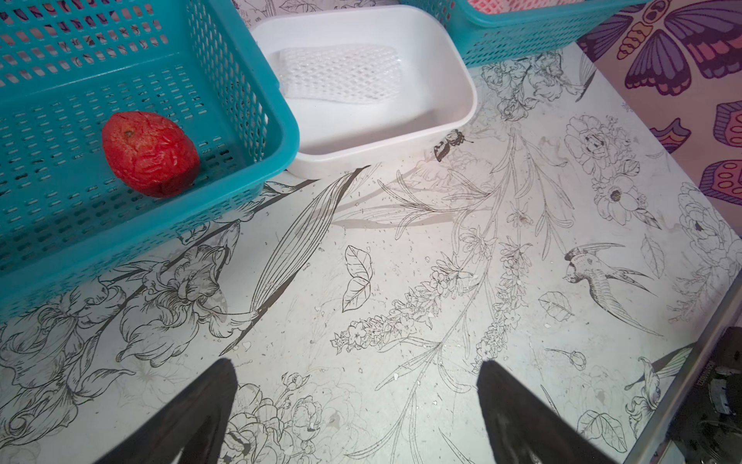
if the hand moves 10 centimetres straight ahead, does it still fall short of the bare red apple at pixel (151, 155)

Yep

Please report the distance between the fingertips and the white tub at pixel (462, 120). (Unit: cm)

27.1 centimetres

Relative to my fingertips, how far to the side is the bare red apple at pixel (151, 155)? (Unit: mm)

Left by 168 millimetres

